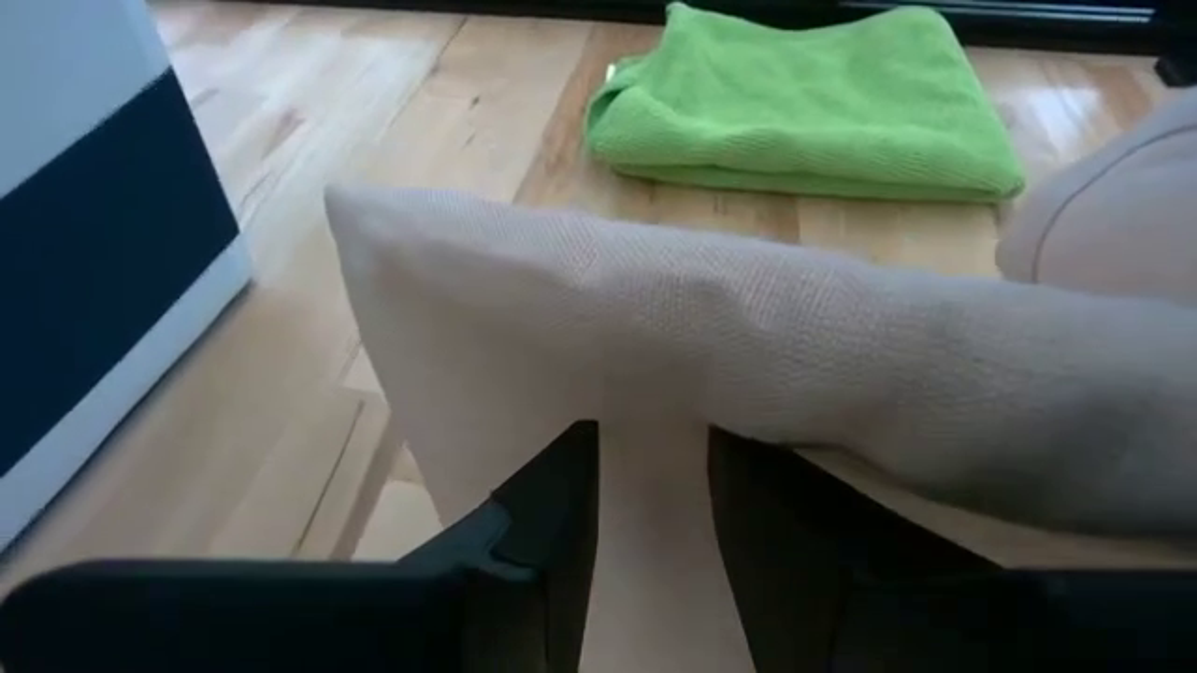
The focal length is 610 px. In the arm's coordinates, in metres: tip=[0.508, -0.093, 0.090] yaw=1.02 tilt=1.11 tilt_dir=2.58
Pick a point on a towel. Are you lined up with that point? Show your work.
Towel: at (749, 356)
Where the gripper would land if lowered vertically: (659, 448)
Error right in the image ≈ 0.010 m
Error up in the image ≈ -0.005 m (measured in the arm's xy plane; from this camera angle, the point appears above the landing spot)
Image right, in the arm's axes = (cos(yaw), sin(yaw)) = (cos(1.02), sin(1.02)) = (0.523, 0.852)
Image up, in the arm's axes = (-sin(yaw), cos(yaw)) = (-0.852, 0.523)
Move = error right × image right + error up × image up = 0.010 × (0.523, 0.852) + (-0.005) × (-0.852, 0.523) = (0.009, 0.006) m
Goal = tip + move = (0.508, -0.093) + (0.009, 0.006) = (0.517, -0.087) m
Length of the move = √(0.009² + 0.006²) = 0.011 m
Lined up (within 0.02 m)? 0.011 < 0.02, so yes
